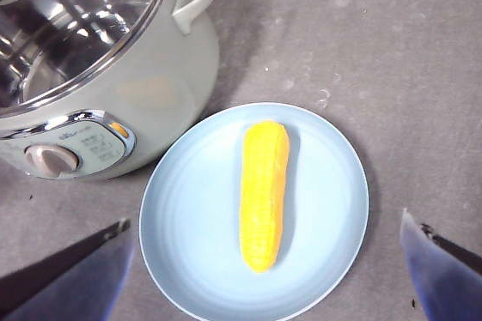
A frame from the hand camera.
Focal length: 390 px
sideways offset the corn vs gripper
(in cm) Around 0.5 cm to the left.
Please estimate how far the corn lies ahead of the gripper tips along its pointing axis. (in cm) I'd say 16.3 cm.
